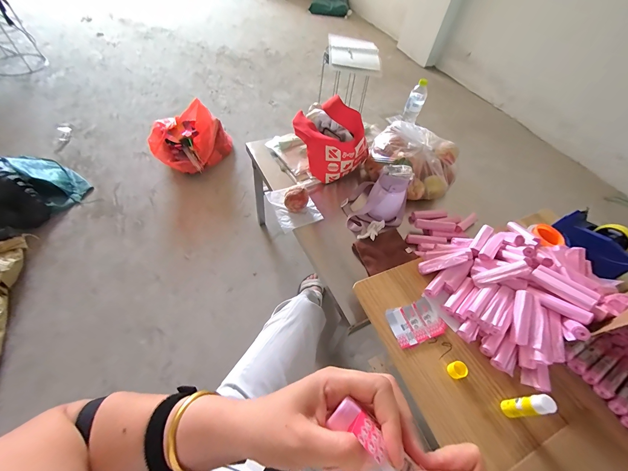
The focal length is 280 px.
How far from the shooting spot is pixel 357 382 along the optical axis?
0.207m

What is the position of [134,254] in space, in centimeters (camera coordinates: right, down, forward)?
(-85.5, 9.2, 131.6)

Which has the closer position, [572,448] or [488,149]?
[572,448]

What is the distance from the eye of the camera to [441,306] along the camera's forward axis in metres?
0.677

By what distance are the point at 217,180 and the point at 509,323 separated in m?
1.503

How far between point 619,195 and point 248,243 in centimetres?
234.6

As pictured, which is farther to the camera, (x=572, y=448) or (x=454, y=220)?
(x=454, y=220)

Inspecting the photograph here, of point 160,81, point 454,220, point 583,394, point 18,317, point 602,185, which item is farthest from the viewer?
point 160,81

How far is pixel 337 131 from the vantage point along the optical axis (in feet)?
2.935

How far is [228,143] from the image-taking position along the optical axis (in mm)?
1717

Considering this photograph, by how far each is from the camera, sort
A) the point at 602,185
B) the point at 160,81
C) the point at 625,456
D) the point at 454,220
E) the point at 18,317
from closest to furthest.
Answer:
the point at 625,456
the point at 454,220
the point at 18,317
the point at 602,185
the point at 160,81

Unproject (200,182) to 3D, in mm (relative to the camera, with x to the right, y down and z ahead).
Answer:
(-645, -303, 1573)

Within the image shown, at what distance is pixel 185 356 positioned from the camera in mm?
1056

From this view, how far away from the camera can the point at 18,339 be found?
1054 millimetres

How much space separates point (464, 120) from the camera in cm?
228.6

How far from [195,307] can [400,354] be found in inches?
35.51

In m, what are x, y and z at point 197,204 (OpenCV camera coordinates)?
(-0.612, -0.165, 1.455)

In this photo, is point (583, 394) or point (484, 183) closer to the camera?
point (583, 394)

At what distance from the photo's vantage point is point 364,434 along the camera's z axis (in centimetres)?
18.6

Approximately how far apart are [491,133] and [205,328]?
96.86 inches

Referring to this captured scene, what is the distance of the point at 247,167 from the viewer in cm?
172.5

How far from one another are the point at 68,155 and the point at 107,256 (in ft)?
3.657

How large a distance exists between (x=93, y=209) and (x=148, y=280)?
696 millimetres
